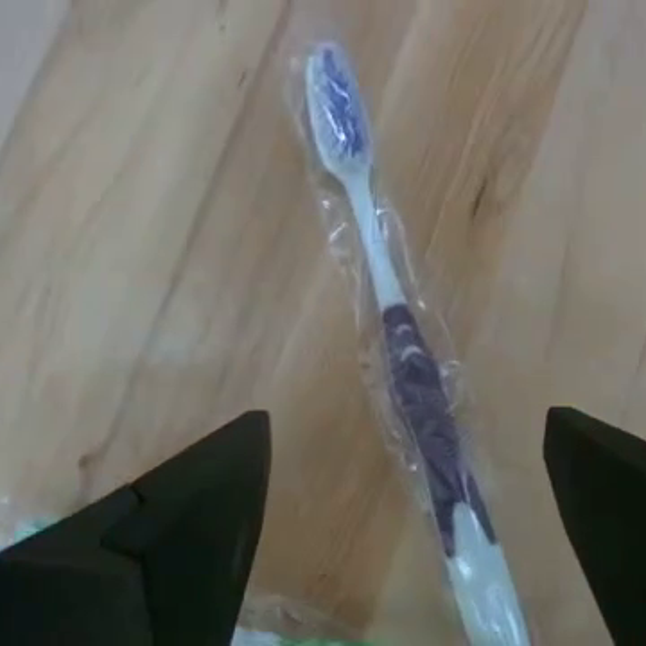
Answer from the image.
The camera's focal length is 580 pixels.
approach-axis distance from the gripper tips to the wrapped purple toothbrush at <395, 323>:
0.044 m.
